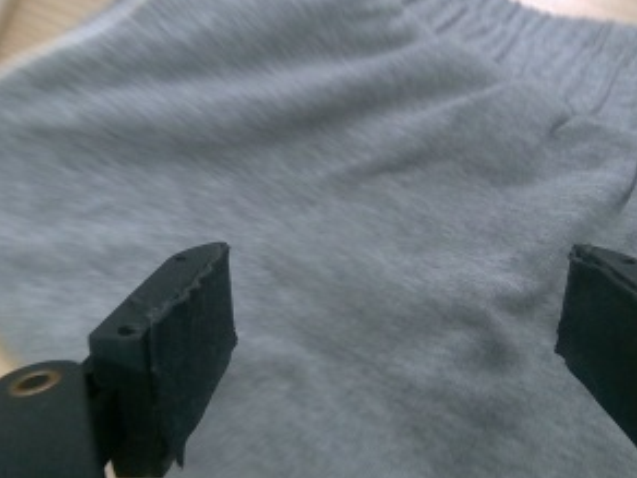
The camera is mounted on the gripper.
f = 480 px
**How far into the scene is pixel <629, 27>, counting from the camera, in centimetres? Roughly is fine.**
roughly 20 cm

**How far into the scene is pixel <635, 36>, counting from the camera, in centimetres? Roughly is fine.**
roughly 20 cm

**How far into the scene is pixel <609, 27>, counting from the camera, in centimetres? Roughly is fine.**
roughly 21 cm

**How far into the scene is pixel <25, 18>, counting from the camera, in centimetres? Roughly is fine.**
roughly 22 cm

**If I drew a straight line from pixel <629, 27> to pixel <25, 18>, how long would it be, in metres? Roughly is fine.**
roughly 0.27 m

